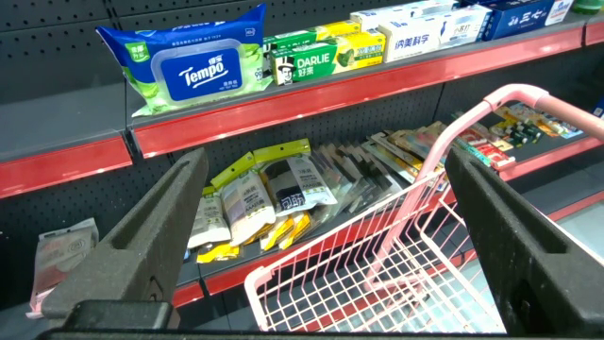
Can I get the width of the box at (303, 62)?
A) 8 millimeters B) 52 millimeters C) 27 millimeters D) 14 millimeters
-> B
distance camera the box at (303, 62)
A) 474 millimeters B) 879 millimeters
-> A
